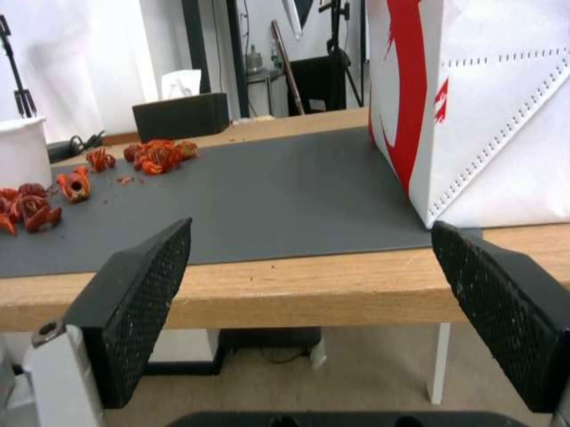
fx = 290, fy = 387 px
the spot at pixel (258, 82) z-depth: 179.3 centimeters
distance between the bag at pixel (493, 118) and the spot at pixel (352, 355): 108.9 centimeters
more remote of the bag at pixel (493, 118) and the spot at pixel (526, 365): the bag at pixel (493, 118)
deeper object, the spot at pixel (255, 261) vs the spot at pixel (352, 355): the spot at pixel (352, 355)
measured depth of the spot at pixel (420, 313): 17.8 centimeters
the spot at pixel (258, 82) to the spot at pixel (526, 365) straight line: 185.9 centimeters
